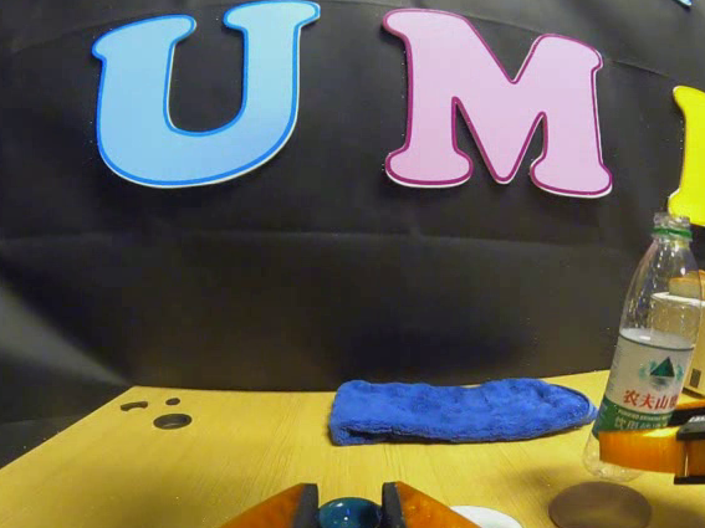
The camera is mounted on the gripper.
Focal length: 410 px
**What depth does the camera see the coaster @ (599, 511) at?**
22.4 cm

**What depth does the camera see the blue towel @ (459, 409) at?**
48.8 cm

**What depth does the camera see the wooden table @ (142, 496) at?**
28.1 cm

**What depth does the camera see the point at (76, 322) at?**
53.4 cm

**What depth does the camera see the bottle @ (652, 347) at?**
20.4 cm

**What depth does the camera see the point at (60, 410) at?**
56.2 cm

